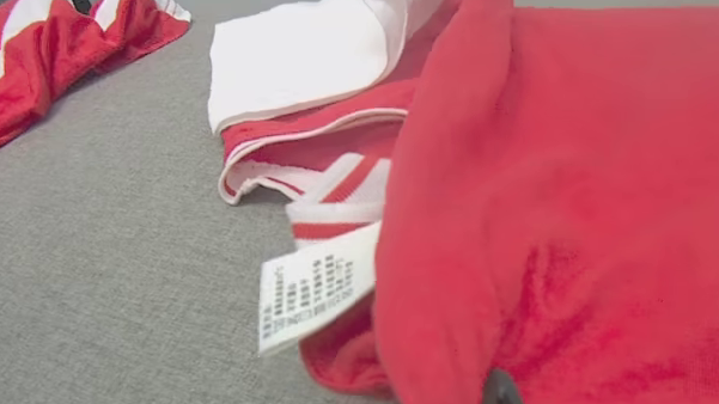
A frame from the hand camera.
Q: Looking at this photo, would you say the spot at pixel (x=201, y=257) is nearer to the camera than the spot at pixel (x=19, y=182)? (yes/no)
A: Yes.
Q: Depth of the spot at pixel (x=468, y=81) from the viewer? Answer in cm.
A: Approximately 18 centimeters.
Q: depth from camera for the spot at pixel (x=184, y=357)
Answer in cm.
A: Approximately 19 centimeters.
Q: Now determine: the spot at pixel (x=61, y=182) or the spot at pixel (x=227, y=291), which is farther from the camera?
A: The spot at pixel (x=61, y=182).
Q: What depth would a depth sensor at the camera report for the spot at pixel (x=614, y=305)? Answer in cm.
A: Approximately 13 centimeters.
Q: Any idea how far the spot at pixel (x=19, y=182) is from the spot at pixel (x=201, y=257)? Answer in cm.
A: Approximately 15 centimeters.
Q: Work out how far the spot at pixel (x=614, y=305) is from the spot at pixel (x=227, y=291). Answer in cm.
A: Approximately 13 centimeters.
